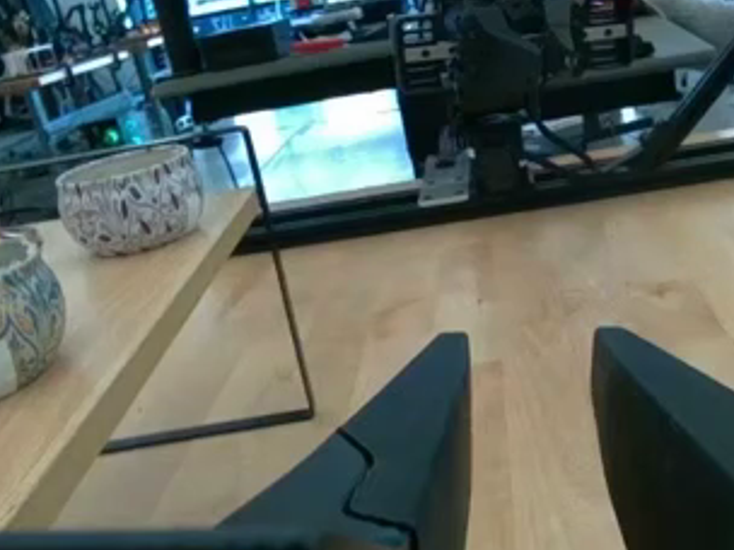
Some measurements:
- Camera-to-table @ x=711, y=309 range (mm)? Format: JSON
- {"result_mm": 490}
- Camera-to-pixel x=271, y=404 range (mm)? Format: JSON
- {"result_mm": 511}
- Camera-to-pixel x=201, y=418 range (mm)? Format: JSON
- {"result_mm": 516}
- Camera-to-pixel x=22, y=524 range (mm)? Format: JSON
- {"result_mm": 190}
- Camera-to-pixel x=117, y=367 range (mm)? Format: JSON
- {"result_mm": 248}
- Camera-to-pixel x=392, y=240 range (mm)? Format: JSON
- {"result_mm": 752}
